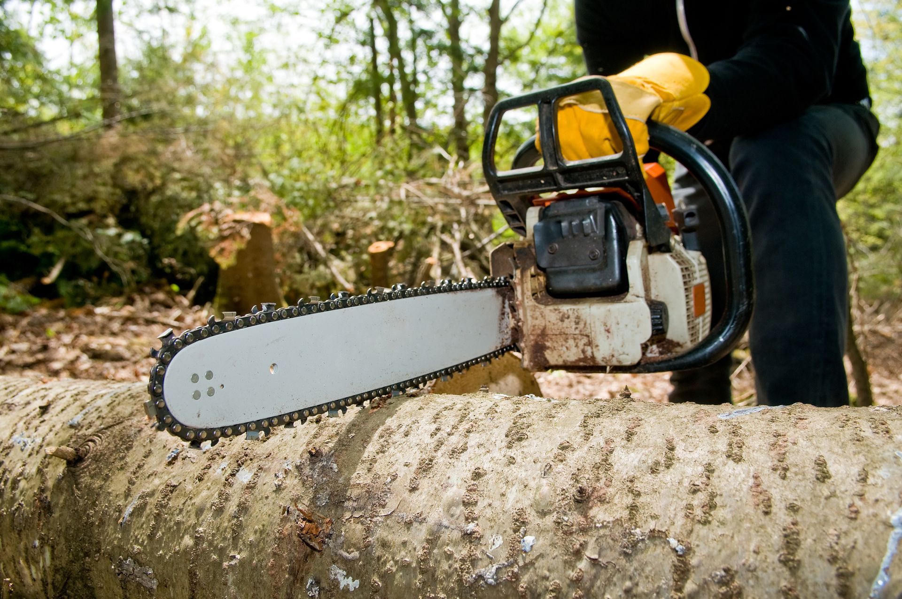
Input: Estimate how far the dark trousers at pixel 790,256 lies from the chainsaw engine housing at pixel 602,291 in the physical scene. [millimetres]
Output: 266
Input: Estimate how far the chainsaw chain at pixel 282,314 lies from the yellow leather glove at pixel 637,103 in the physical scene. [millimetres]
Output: 450
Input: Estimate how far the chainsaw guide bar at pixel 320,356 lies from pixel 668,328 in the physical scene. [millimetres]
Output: 408
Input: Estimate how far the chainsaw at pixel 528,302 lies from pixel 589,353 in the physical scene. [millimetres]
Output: 95
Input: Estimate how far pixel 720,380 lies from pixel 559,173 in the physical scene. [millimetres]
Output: 625
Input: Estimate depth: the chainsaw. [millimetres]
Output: 927
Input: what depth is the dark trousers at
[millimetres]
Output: 968
